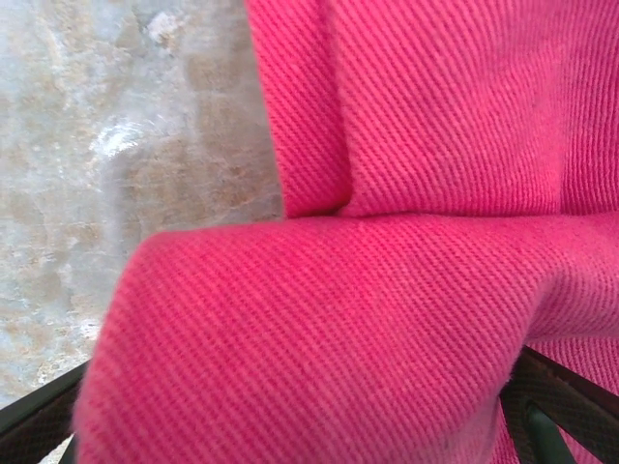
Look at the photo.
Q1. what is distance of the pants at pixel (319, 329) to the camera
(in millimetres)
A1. about 67 mm

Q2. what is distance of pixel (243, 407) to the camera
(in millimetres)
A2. about 61 mm

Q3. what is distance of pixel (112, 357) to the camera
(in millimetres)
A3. about 61 mm

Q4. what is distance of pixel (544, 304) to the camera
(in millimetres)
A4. about 82 mm

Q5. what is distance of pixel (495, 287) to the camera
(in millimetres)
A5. about 73 mm

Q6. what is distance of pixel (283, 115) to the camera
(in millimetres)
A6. about 86 mm

